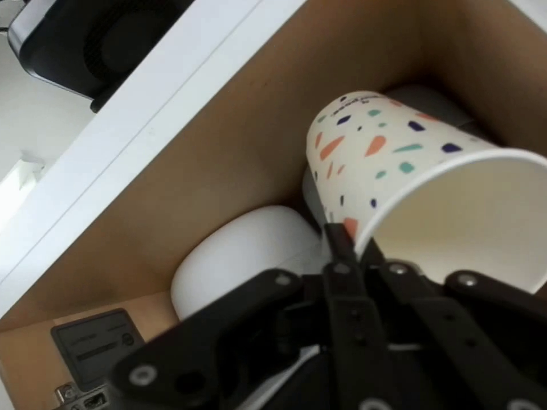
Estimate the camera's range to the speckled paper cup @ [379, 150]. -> 0.171 metres
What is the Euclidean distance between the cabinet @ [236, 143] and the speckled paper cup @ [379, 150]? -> 0.144 metres
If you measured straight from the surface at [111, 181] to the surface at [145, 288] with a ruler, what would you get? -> 0.193 metres
